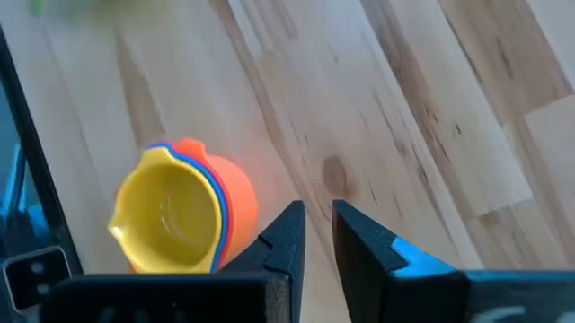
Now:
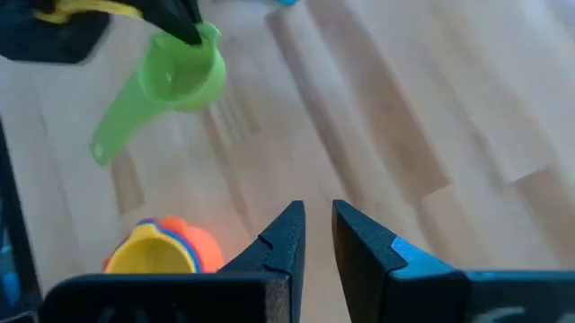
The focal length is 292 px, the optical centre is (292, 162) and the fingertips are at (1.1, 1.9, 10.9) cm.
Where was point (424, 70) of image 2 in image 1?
out of view
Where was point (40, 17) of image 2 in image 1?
out of view
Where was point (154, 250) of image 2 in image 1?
[170, 180]
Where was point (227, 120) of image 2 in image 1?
[253, 18]
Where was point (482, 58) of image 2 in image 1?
out of view
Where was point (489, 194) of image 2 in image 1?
out of view
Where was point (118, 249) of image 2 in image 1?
[128, 177]
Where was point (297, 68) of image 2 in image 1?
out of view
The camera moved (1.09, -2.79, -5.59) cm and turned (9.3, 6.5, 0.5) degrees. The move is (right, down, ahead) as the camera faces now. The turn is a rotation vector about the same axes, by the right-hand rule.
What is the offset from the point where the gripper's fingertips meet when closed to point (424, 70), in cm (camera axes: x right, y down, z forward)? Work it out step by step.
Match in image 1: out of view, so can't triangulate
Depth ≈ 27.2 cm
Right of the camera ≈ 12.4 cm
Down from the camera ≈ -8.7 cm
Offset = (right, down, depth) - fingertips = (12.4, -8.7, 27.2) - (1.1, 1.9, 10.9) = (11.3, -10.6, 16.3) cm
Would the fingertips close on that exact spot? no
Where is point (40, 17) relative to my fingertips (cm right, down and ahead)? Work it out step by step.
Match in image 1: out of view, so can't triangulate
Depth ≈ 11.8 cm
Right of the camera = (x - centre x) · depth / focal length = (40 - 292) · 11.8 / 292 = -10.2 cm
Down from the camera = (y - centre y) · depth / focal length = (17 - 162) · 11.8 / 292 = -5.9 cm
Offset = (right, down, depth) - fingertips = (-10.2, -5.9, 11.8) - (1.1, 1.9, 10.9) = (-11.3, -7.8, 0.9) cm
Would the fingertips close on that exact spot? no
